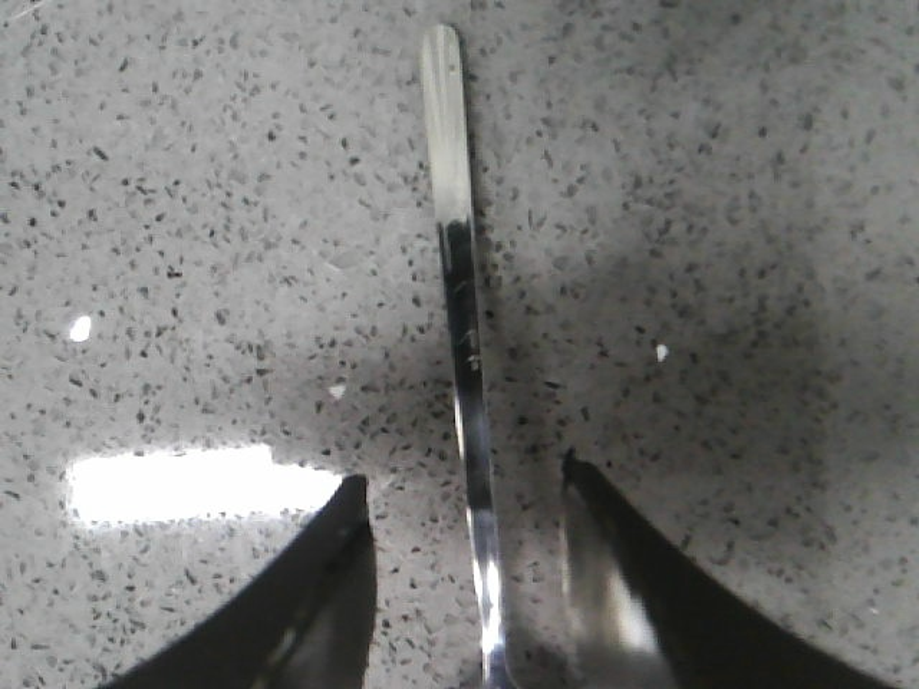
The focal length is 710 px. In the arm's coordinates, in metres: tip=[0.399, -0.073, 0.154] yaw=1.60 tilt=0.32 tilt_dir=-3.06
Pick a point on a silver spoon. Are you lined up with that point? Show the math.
Silver spoon: at (441, 63)
Going straight down, the gripper lands at: (474, 464)
Error right in the image ≈ -0.005 m
Error up in the image ≈ 0.087 m
Image right, in the arm's axes = (cos(yaw), sin(yaw)) = (cos(1.60), sin(1.60)) = (-0.029, 1.000)
Image up, in the arm's axes = (-sin(yaw), cos(yaw)) = (-1.000, -0.029)
Move = error right × image right + error up × image up = -0.005 × (-0.029, 1.000) + 0.087 × (-1.000, -0.029) = (-0.087, -0.008) m
New position = tip + move = (0.399, -0.073) + (-0.087, -0.008) = (0.312, -0.081) m
Length of the move = √((-0.087)² + (-0.008)²) = 0.087 m
Lined up (within 0.02 m)? 0.087 ≥ 0.02, so no
